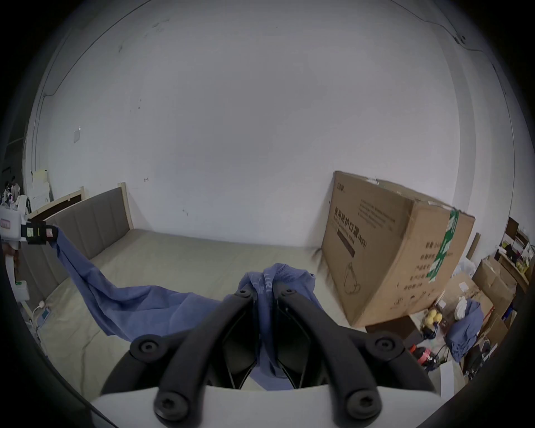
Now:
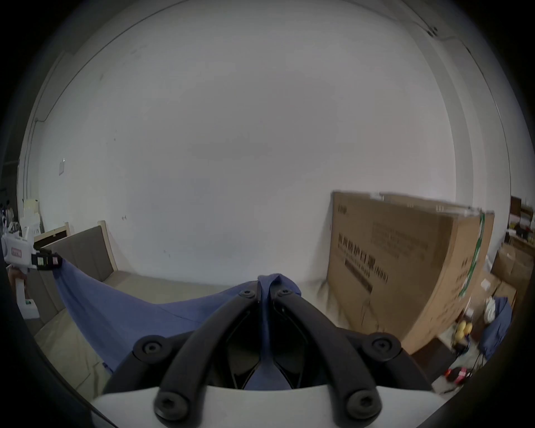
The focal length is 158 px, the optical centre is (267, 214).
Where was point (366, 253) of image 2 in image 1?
[353, 224]
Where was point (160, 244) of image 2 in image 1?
[180, 203]
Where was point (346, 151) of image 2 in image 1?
[351, 138]
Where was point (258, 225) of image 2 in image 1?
[269, 192]
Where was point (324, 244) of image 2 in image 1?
[322, 215]
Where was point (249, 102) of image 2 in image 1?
[271, 85]
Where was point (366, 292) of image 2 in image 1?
[350, 256]
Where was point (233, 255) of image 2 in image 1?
[244, 216]
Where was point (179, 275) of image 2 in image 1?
[194, 232]
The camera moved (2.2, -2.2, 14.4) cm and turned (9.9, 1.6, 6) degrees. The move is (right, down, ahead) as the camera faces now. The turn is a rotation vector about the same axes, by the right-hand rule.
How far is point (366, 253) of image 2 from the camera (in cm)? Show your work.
In image 1: (353, 224)
Lens distortion: too large to triangulate
Depth ≈ 44.4 cm
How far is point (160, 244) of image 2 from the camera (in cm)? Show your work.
In image 1: (180, 203)
Lens distortion: too large to triangulate
Depth ≈ 77.8 cm
